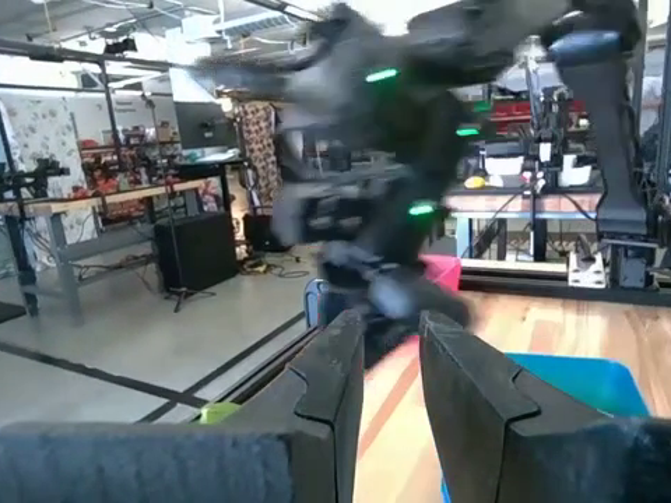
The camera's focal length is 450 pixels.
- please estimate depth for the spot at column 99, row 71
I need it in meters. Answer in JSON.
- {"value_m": 4.397}
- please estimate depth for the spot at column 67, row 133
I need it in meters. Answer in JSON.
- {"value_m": 4.143}
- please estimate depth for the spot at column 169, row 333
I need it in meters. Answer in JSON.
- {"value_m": 2.989}
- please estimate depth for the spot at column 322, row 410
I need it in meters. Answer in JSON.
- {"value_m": 0.061}
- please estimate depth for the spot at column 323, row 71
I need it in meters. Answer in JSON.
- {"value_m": 0.255}
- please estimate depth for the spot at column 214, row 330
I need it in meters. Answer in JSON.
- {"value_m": 2.979}
